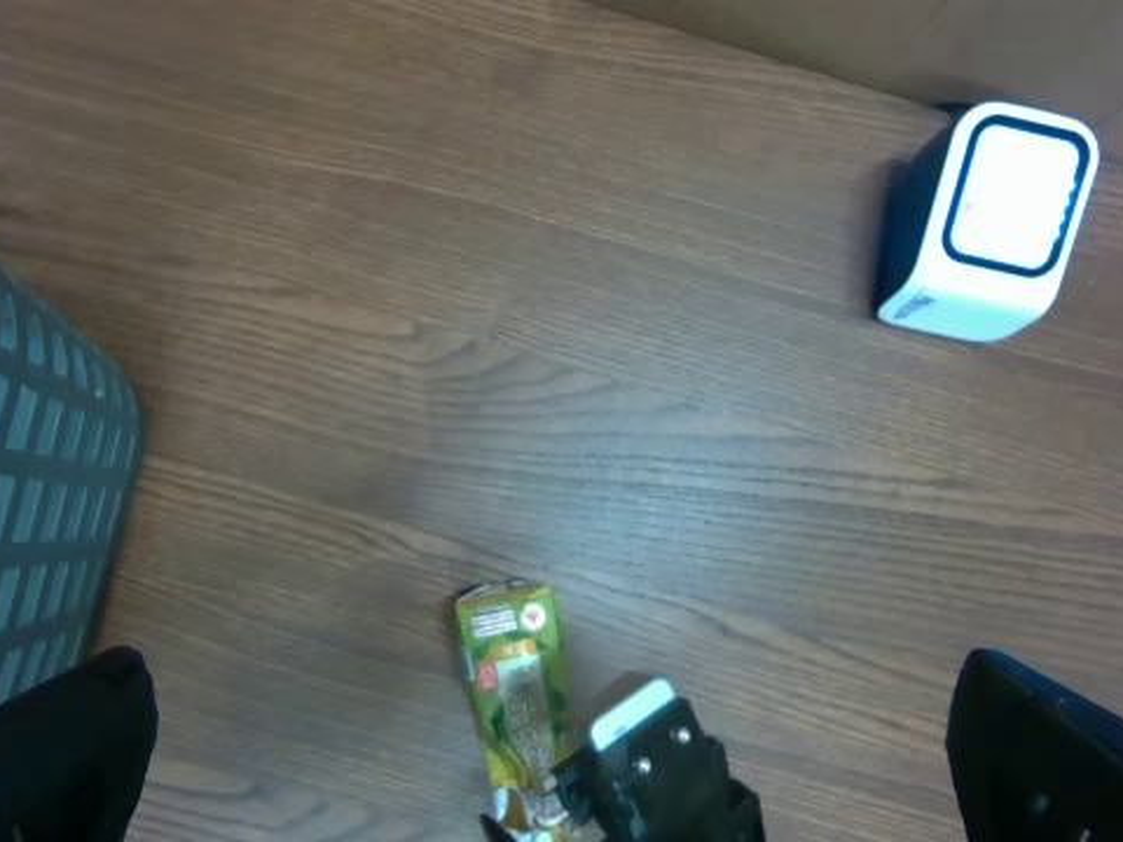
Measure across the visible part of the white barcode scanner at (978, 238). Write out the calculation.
Actual size ≈ 13.8 cm
Edges: (954, 337), (1012, 106)
Size in the image = √((1012 − 954)² + (337 − 106)²) = 238 px
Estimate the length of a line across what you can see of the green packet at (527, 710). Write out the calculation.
Actual size ≈ 5.0 cm
Edges: (475, 719), (568, 703)
Size in the image = √((568 − 475)² + (719 − 703)²) = 94 px
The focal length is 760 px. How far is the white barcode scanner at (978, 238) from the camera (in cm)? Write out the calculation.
Distance from the camera = focal length × actual size / size in the image = 760 × 13.8 / 238 = 44.1 cm
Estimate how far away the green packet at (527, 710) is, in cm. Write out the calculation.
Distance from the camera = focal length × actual size / size in the image = 760 × 5.0 / 94 = 40.4 cm
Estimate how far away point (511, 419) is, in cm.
47.3
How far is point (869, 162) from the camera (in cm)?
52.1
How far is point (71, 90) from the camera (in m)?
0.483
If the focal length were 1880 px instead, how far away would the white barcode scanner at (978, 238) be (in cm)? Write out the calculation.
Distance from the camera = focal length × actual size / size in the image = 1880 × 13.8 / 238 = 109.0 cm
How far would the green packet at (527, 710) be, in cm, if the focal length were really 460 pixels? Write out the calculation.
Distance from the camera = focal length × actual size / size in the image = 460 × 5.0 / 94 = 24.5 cm
